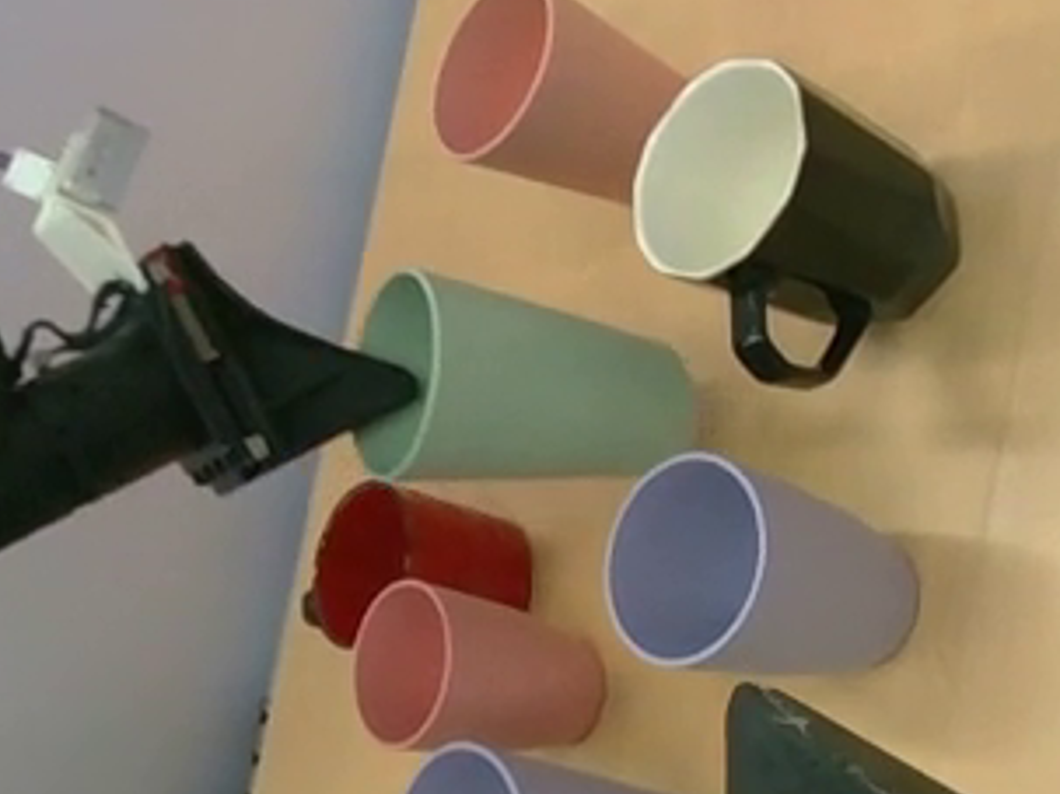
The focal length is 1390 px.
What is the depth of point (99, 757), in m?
0.922
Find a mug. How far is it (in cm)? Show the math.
Position in the image: (771, 197)
Opposite edges: (672, 105), (882, 315)
Size in pixels = √((882 - 672)² + (315 - 105)²) = 297 px
True size ≈ 11.5 cm
Depth = focal length × true size / size in pixels = 1390 × 11.5 / 297 = 53.8 cm
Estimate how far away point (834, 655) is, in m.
0.514
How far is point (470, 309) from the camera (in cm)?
55.5
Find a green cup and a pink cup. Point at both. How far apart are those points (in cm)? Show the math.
Green cup: pixel (530, 393), depth ≈ 56.1 cm
Pink cup: pixel (453, 669), depth ≈ 59.9 cm
Offset in the image plane ≈ 11.9 cm
Depth offset = 59.9 - 56.1 = 3.8 cm
Total distance = √(offset in the image plane² + depth offset²) = √(11.9² + 3.8²) = 12.5 cm
